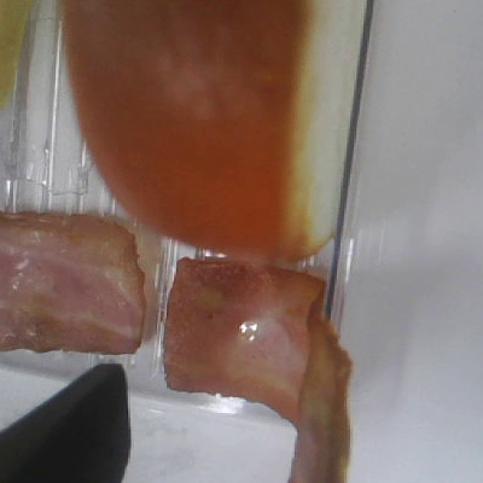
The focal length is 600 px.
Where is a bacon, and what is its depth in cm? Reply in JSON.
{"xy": [40, 283], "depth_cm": 19.1}
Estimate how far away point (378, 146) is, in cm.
17.7
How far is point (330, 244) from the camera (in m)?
0.181
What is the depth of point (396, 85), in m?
0.174
